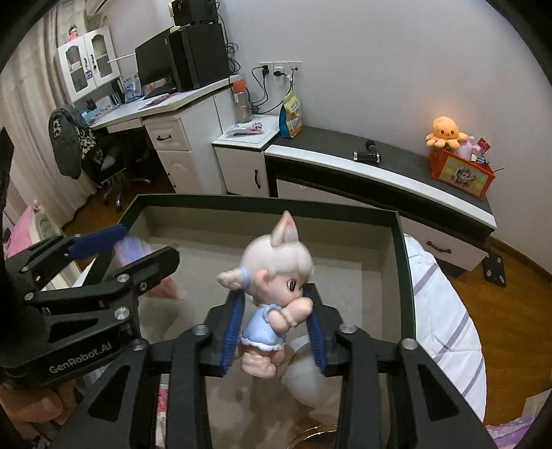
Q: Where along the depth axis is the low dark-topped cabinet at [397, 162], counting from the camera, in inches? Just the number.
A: 32.3
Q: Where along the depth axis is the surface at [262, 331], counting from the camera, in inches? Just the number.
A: 3.6
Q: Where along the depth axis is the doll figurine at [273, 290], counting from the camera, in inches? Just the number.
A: 3.9
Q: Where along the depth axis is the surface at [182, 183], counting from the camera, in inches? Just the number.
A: 45.7
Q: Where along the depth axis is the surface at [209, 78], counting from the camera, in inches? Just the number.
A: 33.4
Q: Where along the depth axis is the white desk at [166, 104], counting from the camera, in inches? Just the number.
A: 28.9
